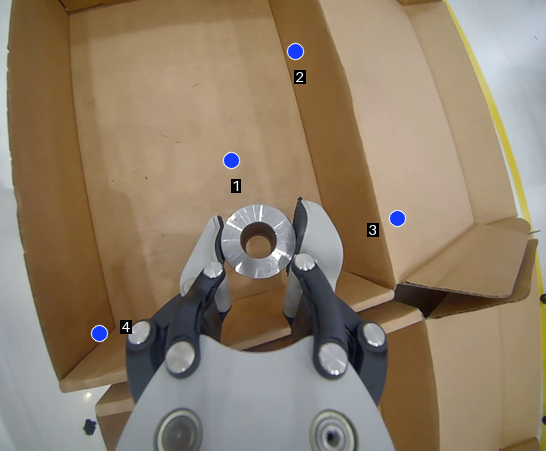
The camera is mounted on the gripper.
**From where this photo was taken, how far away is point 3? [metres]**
~0.141 meters

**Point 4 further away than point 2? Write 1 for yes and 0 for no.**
0

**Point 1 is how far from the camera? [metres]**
~0.186 meters

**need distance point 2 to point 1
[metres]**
~0.115 meters

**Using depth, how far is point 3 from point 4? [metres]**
~0.232 meters

